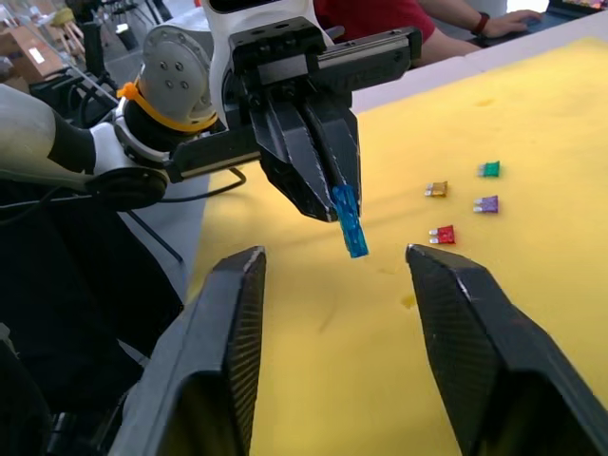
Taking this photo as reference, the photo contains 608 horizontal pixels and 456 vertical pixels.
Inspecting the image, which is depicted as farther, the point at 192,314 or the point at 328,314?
the point at 328,314

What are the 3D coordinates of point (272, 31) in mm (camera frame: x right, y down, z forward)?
(-14, -79, 148)

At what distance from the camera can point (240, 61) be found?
14.4cm

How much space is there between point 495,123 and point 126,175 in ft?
1.186

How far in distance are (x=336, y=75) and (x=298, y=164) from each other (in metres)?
0.058

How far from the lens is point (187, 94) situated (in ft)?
0.791

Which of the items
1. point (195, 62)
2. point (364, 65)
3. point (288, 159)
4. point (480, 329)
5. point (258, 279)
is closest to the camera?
point (480, 329)

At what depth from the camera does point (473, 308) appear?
0.217 ft

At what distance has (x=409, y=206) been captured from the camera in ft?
1.104

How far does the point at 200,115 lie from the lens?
26.2 cm

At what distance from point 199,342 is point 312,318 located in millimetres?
224

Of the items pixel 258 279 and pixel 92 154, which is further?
pixel 92 154

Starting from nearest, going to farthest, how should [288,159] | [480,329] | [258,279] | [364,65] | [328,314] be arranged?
[480,329], [258,279], [288,159], [364,65], [328,314]

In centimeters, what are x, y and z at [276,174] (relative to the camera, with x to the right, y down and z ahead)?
(-1.0, -1.9, 12.8)

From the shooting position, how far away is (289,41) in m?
0.143

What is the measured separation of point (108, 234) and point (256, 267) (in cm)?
89.8

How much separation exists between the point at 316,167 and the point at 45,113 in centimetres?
26.2

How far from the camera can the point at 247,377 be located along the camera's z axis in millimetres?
70

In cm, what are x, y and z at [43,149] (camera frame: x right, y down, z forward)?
(-19.3, -5.9, 27.0)

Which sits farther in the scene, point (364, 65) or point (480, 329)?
point (364, 65)

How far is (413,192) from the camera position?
348 millimetres

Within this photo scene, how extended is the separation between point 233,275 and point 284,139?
6.5 cm

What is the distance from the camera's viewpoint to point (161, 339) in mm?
63
